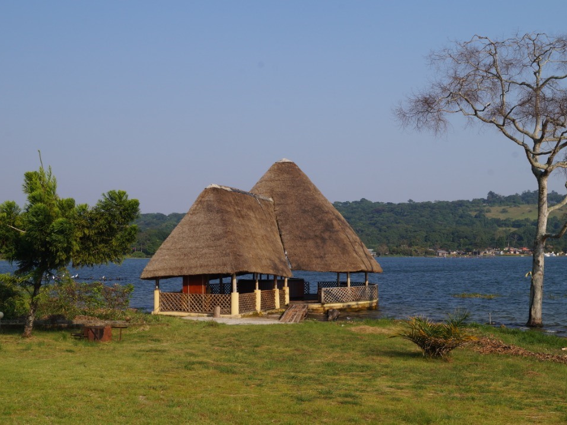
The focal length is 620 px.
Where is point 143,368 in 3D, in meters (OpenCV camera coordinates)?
(-3.15, 3.51, 14.09)

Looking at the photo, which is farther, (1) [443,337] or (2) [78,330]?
(2) [78,330]

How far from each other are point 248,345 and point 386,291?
4660 centimetres

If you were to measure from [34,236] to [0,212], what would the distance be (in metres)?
1.89

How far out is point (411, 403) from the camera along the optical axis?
433 inches

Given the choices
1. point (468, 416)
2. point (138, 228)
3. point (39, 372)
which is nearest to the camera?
point (468, 416)

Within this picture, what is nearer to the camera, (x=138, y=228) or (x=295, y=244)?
(x=138, y=228)

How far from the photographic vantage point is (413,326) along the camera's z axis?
16525 mm

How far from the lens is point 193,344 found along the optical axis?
18.8 m

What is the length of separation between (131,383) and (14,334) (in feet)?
30.7

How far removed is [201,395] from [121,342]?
7.70 metres

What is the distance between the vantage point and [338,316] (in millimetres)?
31901

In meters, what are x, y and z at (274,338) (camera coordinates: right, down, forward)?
(-0.30, 4.07, 20.17)

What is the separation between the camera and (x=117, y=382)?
12305mm

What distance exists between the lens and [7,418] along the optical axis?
30.7ft

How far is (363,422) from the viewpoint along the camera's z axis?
9796mm

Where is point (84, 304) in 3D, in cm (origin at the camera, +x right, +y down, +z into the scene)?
(-754, 349, 2379)

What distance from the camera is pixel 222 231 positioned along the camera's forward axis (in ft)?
97.5

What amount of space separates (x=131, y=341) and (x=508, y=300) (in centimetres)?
3928

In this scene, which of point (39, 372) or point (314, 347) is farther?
point (314, 347)

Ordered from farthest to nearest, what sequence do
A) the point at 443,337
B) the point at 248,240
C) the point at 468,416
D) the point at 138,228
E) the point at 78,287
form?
1. the point at 248,240
2. the point at 78,287
3. the point at 138,228
4. the point at 443,337
5. the point at 468,416

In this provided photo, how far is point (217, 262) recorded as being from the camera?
28428 millimetres

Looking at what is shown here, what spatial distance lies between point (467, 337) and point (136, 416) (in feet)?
29.9
